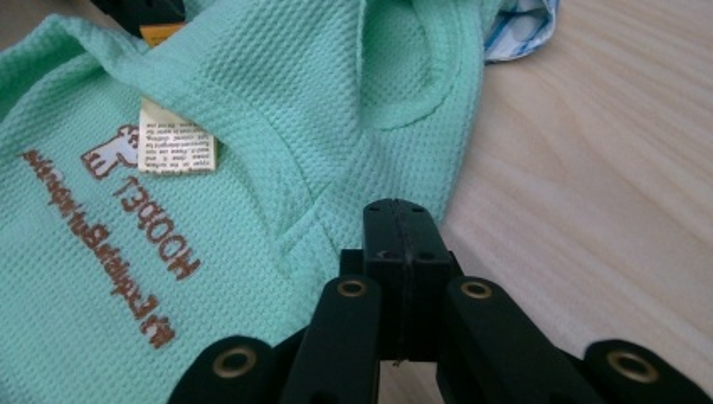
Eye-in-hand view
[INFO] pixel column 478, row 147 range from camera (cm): 12.1
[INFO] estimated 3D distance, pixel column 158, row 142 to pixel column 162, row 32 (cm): 4.8
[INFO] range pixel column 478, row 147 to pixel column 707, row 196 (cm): 7.0
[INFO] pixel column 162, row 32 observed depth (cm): 13.6
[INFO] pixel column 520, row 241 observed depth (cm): 11.2
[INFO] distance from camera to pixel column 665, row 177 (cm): 11.6
